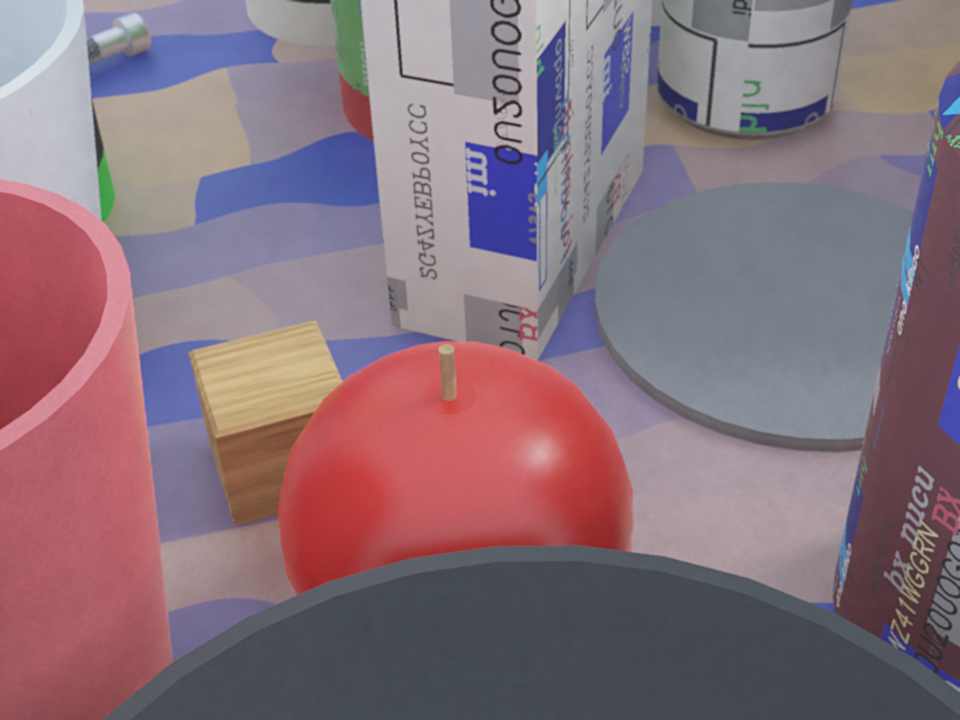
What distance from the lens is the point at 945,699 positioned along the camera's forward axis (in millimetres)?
180

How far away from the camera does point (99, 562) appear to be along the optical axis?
18.9 centimetres

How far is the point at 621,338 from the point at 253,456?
9.5 centimetres

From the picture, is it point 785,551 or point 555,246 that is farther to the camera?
point 555,246

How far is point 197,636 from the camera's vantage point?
26.2cm

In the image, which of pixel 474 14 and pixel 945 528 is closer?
pixel 945 528

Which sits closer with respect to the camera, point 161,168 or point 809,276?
point 809,276

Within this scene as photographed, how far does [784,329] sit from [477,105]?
95mm

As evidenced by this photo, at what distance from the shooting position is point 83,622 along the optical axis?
192 mm

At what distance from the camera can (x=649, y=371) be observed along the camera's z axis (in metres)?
0.310

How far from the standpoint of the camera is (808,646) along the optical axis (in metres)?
0.193

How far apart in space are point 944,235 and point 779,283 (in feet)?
0.479

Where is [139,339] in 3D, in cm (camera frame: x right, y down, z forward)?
(-8.3, -0.5, 33.0)

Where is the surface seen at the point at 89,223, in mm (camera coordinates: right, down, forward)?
(-57, -20, 196)

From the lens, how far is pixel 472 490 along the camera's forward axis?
0.703 feet

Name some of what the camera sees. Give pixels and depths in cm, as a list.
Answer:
- bolt (120, 38): 43.1 cm
- block (260, 409): 26.9 cm

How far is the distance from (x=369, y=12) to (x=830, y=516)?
0.140 metres

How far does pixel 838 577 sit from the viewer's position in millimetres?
252
